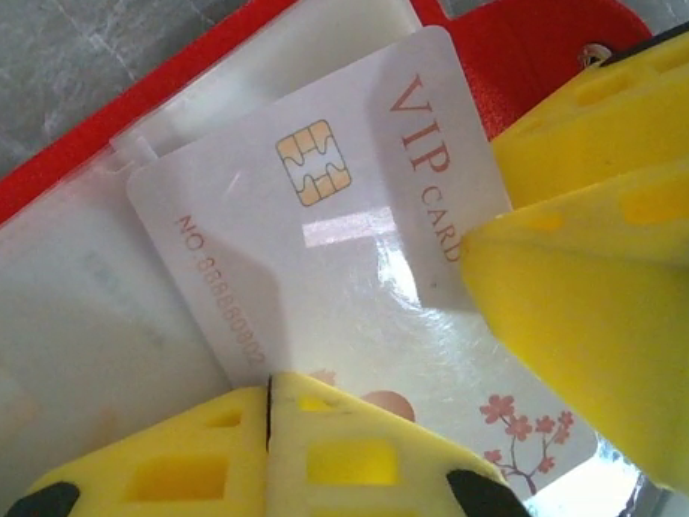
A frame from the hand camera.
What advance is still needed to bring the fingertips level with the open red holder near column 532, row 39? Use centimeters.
About 6.8 cm, forward only.
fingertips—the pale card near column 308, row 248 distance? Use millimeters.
About 26 mm.
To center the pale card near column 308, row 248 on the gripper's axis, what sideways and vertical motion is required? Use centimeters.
The in-plane displacement from the gripper axis to the pale card near column 308, row 248 amounts to 0.4 cm to the right and 2.4 cm up.
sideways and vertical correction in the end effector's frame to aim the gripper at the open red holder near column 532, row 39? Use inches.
Go 2.3 in to the right and 1.8 in up.
